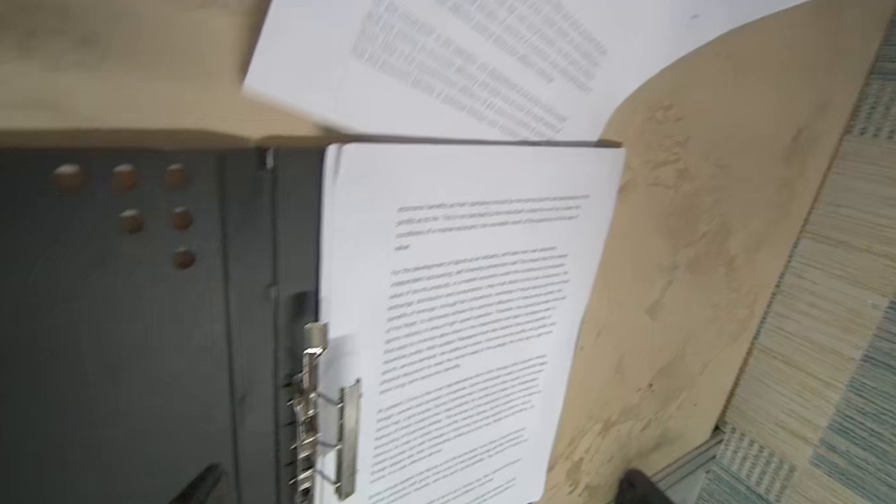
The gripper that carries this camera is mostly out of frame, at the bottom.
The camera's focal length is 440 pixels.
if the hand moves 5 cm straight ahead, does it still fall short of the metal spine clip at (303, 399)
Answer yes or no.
yes
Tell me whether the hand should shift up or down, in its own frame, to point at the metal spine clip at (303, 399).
down
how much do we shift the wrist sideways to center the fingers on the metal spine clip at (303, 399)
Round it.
left: 7 cm
